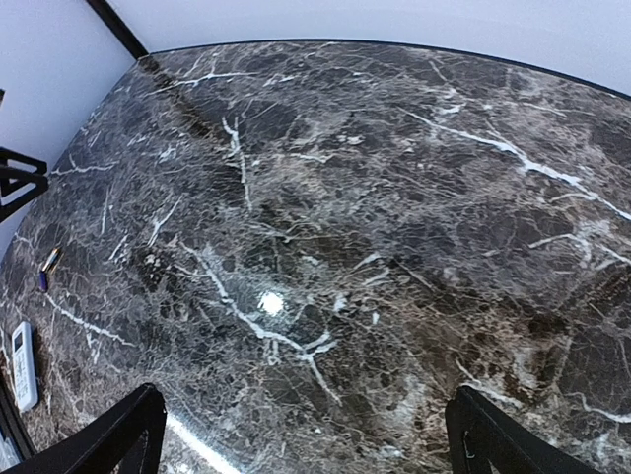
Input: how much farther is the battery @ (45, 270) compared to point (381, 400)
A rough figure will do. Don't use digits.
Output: Two hundred twelve millimetres.
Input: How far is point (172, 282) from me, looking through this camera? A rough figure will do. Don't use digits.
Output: Three hundred twenty-eight millimetres.
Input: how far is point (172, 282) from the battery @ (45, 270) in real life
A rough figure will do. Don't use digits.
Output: Two hundred ninety-eight millimetres.
